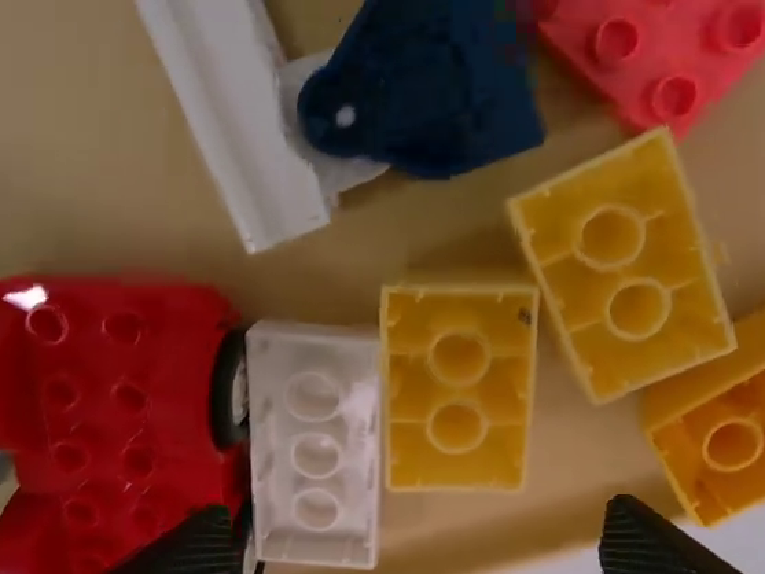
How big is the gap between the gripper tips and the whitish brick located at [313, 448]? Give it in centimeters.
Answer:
4.6 cm.
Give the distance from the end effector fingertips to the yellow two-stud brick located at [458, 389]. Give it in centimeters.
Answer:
3.3 cm.
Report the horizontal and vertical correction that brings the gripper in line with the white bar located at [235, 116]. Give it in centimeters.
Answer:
2.9 cm to the left, then 6.7 cm up.
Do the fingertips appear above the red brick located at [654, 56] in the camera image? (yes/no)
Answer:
No.
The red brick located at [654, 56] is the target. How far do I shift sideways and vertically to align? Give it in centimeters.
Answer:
4.6 cm to the right, then 7.6 cm up.
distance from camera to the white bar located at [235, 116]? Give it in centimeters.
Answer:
8.4 cm.
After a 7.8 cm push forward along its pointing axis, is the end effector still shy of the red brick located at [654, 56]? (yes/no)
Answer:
No.
